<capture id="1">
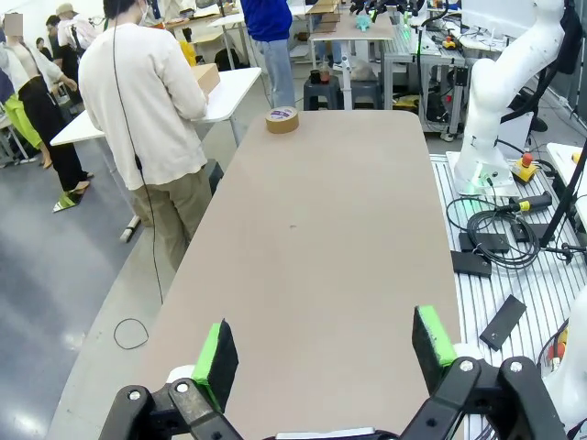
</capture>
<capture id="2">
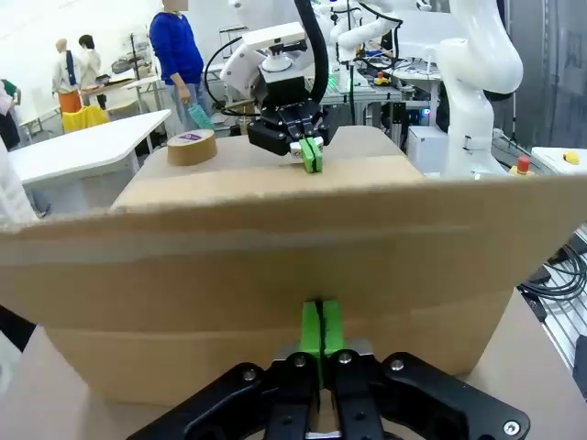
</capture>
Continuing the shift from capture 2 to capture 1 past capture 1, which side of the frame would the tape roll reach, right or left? right
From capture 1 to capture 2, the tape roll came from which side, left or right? right
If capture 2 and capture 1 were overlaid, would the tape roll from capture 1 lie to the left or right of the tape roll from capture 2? right
